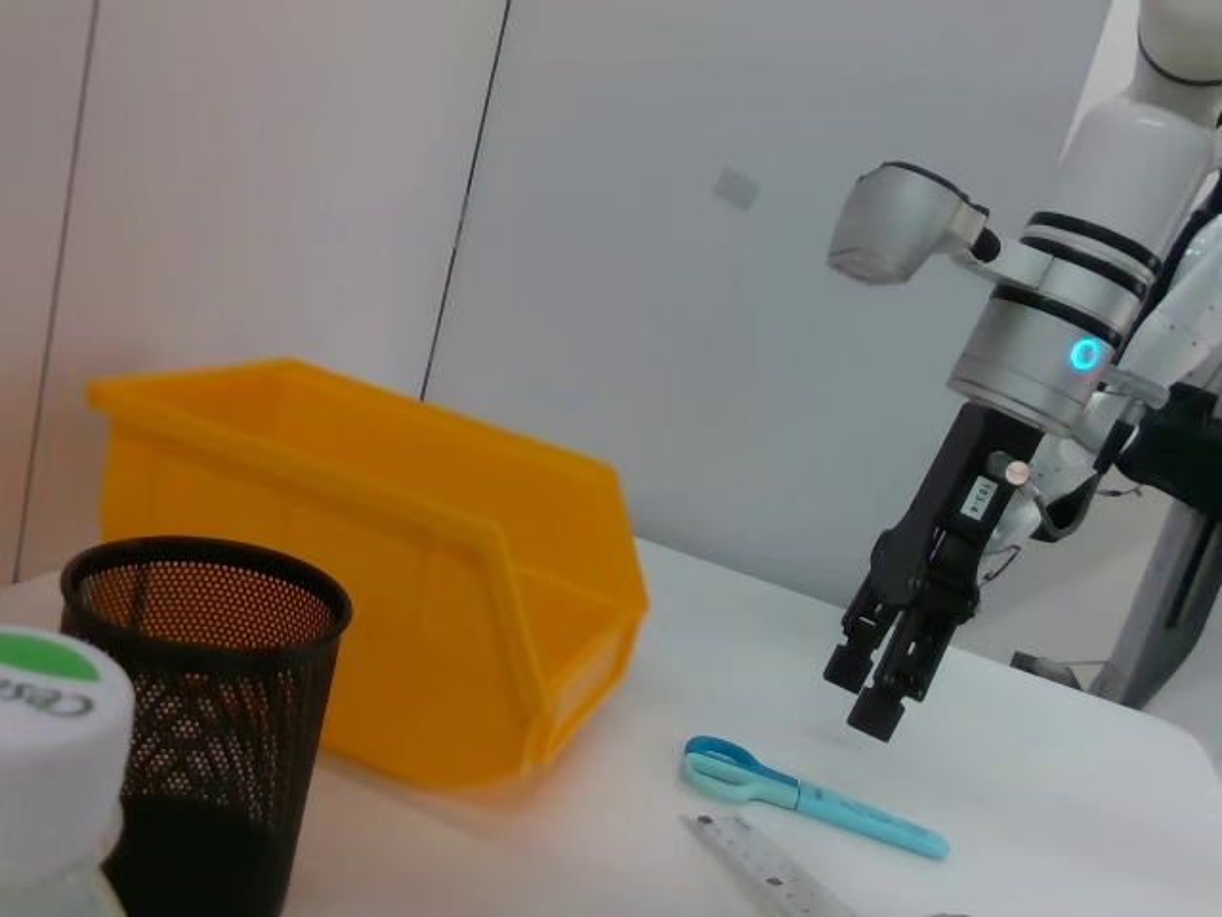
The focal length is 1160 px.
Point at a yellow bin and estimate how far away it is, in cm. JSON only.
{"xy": [478, 543], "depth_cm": 42.4}
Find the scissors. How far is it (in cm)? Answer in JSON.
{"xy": [722, 772], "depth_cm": 53.8}
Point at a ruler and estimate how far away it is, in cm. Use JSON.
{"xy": [787, 887], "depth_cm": 46.7}
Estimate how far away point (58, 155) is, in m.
0.489
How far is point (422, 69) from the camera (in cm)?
75.6
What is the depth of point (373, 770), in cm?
47.8
